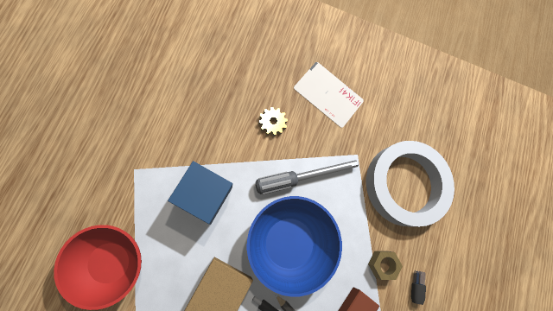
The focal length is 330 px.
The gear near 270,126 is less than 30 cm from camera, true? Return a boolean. false
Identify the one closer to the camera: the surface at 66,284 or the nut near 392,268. the surface at 66,284
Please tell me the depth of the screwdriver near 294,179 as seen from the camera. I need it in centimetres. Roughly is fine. approx. 40 cm
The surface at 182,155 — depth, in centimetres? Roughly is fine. approx. 40 cm
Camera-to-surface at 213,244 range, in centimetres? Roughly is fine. approx. 39 cm
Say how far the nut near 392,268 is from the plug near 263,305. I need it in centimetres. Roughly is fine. approx. 16 cm
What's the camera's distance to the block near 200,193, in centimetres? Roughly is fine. approx. 35 cm
